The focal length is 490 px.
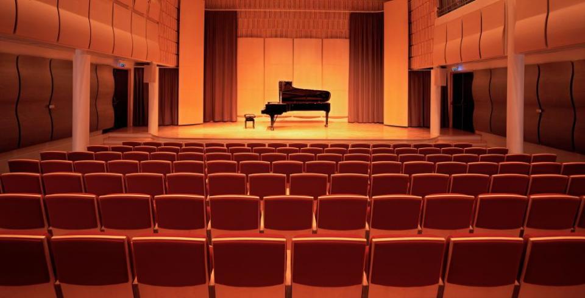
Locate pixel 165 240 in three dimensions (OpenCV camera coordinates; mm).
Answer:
(-743, 534, 2865)

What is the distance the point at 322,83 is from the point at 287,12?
341cm

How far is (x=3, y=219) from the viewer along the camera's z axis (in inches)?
174

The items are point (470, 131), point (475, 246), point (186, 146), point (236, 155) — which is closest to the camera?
point (475, 246)

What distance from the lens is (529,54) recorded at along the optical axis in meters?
11.6

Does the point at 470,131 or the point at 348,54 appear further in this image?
the point at 348,54

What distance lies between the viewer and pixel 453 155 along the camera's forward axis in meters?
8.36

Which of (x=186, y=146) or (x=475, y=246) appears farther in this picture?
(x=186, y=146)

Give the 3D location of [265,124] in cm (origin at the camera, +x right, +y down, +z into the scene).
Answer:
(-106, -98, 1961)

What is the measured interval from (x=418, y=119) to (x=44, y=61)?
44.7ft

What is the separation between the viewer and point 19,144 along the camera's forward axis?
10.6m

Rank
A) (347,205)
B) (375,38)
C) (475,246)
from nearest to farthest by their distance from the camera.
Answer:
(475,246) < (347,205) < (375,38)

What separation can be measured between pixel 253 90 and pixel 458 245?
19145mm

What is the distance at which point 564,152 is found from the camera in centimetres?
1102

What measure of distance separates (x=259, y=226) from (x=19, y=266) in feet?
6.72

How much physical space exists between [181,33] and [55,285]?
16.5 metres

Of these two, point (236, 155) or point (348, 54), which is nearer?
point (236, 155)

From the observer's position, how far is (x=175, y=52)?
1827 centimetres

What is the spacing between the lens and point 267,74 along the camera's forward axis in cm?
2153

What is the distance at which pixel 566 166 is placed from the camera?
6.80 meters

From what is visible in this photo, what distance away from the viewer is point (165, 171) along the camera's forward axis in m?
6.91

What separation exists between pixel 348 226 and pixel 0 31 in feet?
22.8

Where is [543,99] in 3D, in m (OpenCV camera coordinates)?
(5.91, -1.17, 11.52)
